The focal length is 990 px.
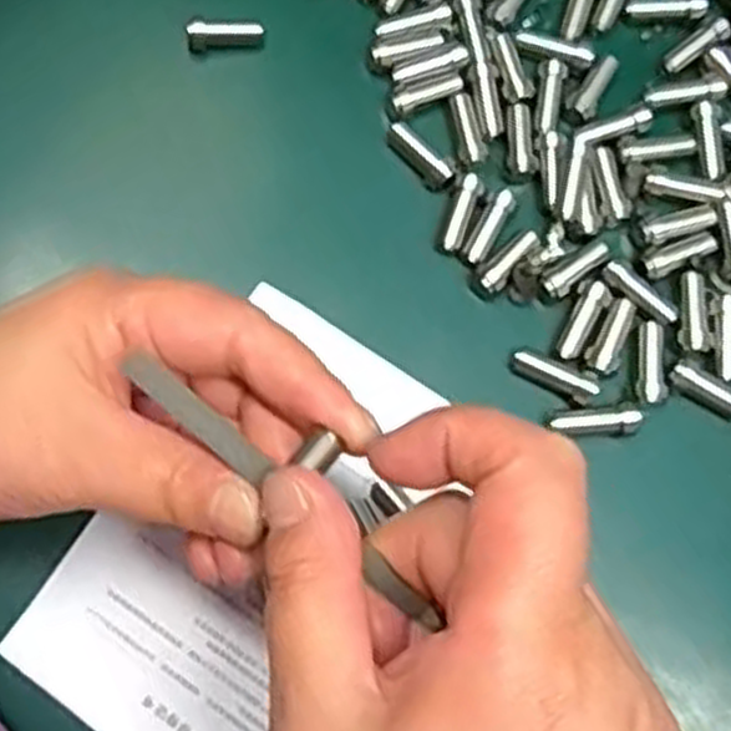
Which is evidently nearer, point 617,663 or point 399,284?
point 617,663

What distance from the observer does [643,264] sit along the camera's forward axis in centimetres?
33.8

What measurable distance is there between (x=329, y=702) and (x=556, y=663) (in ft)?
0.146

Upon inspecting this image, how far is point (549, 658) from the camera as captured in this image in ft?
0.636

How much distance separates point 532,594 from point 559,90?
20.8 centimetres

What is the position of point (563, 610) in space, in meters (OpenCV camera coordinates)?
(0.036, 0.045, 0.197)

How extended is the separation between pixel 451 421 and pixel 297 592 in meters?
0.048

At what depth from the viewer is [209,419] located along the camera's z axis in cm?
22.7

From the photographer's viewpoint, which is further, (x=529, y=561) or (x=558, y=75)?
(x=558, y=75)

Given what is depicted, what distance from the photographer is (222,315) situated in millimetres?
237

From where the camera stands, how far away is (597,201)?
1.109 feet

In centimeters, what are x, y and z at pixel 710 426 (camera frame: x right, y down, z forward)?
(10.8, 1.8, 33.8)

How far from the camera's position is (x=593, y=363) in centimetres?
32.9

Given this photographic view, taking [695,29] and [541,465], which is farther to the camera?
[695,29]

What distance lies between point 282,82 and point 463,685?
0.226m

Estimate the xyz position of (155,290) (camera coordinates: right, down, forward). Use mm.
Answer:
(-52, -18, 238)

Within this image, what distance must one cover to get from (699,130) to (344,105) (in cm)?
12.2

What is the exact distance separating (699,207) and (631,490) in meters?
0.097

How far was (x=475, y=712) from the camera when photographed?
19.1 centimetres

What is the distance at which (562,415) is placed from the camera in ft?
1.070

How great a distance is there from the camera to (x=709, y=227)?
34.5 centimetres
